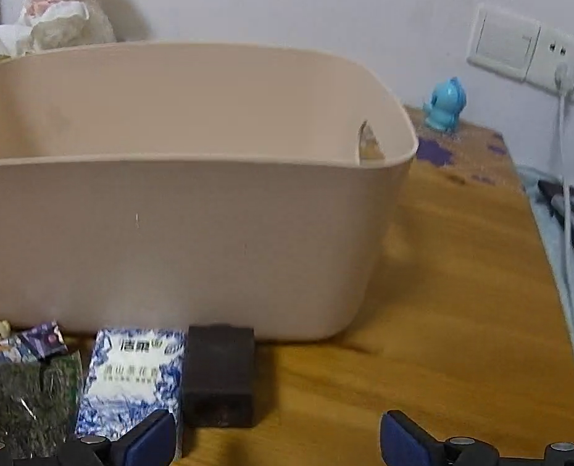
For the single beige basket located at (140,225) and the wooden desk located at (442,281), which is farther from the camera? The wooden desk sits farther back.
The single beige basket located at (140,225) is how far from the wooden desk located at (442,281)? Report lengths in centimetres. I'd say 21.7 centimetres.
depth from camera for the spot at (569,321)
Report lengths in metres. Somewhere near 0.398 metres.
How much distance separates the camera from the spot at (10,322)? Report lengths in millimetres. 222 millimetres or so.
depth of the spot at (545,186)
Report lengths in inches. About 22.4 inches from the camera.
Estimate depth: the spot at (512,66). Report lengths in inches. Around 21.8 inches.
